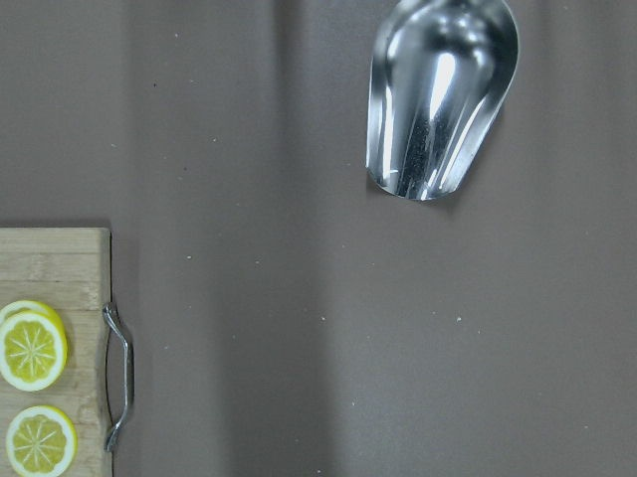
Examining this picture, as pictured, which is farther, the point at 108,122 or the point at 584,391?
the point at 108,122

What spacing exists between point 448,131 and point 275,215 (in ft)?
0.475

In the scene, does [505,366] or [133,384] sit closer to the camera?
[505,366]

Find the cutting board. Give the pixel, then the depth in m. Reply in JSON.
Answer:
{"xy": [59, 268], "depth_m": 0.365}

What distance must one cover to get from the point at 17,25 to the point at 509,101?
410 mm

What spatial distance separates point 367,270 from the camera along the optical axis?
35.9 centimetres

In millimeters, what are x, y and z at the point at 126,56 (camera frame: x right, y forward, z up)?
(-159, 379, 149)

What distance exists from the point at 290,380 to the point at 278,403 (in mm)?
21

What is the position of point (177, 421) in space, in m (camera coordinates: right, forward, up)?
(-0.115, 0.373, -0.150)

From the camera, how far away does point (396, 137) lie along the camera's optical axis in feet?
1.102

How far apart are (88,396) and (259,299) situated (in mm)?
155

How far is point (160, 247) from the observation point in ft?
1.231

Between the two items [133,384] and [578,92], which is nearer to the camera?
[578,92]

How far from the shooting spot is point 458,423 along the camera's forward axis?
0.352 metres

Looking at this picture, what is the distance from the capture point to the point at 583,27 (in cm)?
34.4

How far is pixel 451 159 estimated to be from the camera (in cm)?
33.0

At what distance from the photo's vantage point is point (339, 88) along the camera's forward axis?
0.362 metres

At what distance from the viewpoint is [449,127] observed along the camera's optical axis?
12.94 inches
